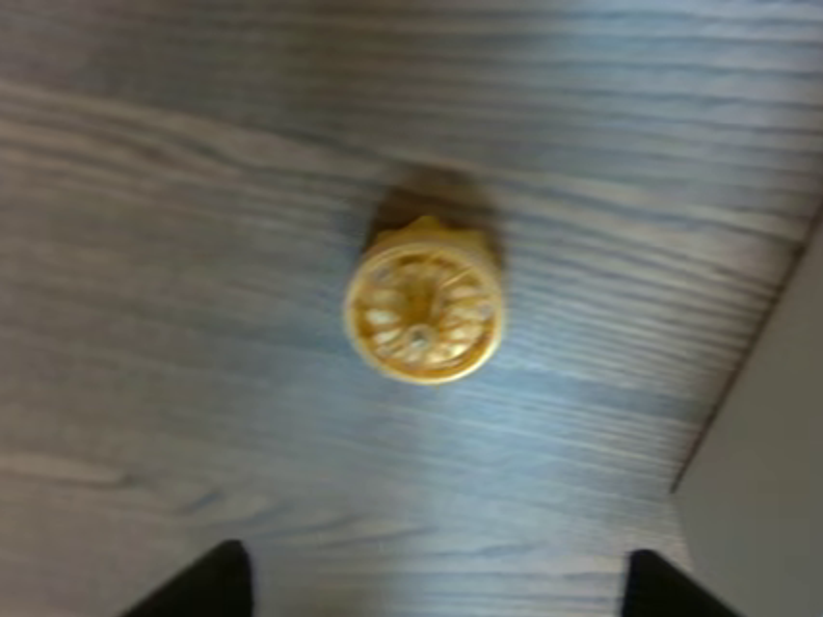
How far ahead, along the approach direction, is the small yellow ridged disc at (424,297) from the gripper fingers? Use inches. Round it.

4 inches

